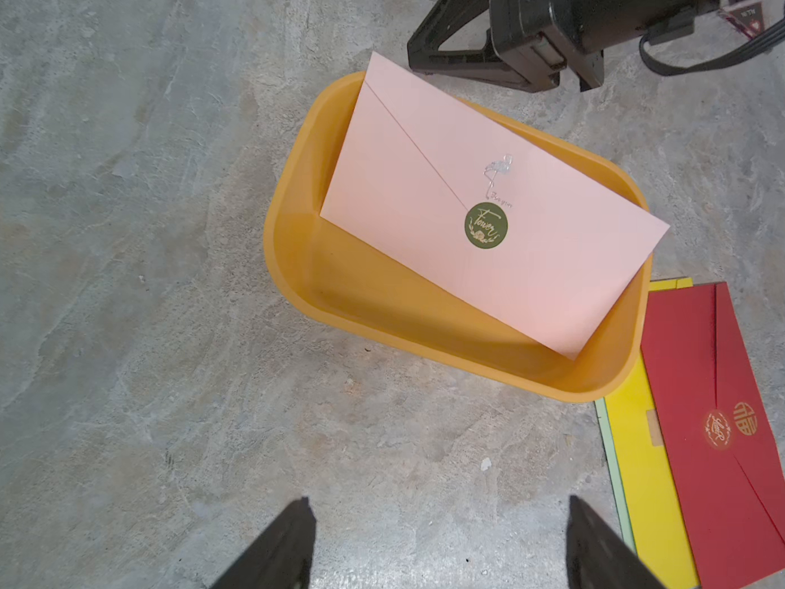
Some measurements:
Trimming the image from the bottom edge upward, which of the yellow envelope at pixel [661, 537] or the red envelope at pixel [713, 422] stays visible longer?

the red envelope

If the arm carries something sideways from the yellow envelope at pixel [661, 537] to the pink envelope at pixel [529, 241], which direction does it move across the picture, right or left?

left

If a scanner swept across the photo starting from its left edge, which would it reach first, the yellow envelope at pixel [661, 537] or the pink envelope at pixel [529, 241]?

the pink envelope

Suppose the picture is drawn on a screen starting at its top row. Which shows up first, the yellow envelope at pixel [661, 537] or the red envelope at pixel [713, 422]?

the red envelope

